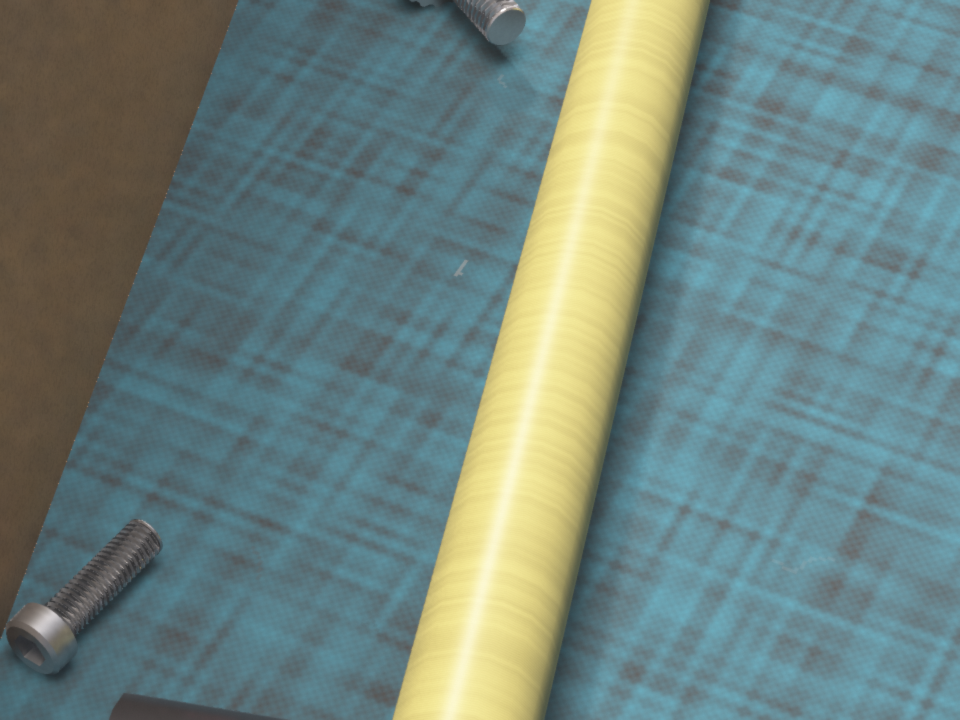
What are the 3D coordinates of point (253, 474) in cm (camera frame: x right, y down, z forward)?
(-4.2, 2.1, 52.9)

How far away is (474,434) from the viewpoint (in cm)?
51.0

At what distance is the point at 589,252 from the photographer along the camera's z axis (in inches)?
21.02

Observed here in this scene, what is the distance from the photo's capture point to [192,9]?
0.584 meters

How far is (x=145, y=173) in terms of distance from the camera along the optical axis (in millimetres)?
562

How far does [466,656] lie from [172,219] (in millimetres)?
148

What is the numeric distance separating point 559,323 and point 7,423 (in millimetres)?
103

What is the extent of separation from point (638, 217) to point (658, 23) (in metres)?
0.055

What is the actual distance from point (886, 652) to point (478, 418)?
84 millimetres

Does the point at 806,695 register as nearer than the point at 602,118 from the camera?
Yes

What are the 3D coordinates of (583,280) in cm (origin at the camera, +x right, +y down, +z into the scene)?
(1.9, -1.5, 52.9)

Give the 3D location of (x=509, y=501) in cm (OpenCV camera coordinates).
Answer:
(0.5, 2.5, 49.1)

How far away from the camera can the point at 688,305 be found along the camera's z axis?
22.05 inches

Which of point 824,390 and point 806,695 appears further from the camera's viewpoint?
point 824,390

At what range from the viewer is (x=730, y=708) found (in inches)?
19.34

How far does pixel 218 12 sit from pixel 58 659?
17.5cm

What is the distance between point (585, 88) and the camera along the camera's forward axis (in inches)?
22.44

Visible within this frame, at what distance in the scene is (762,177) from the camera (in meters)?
0.586

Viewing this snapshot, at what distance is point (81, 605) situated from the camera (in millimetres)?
495

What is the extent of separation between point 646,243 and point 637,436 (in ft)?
0.128
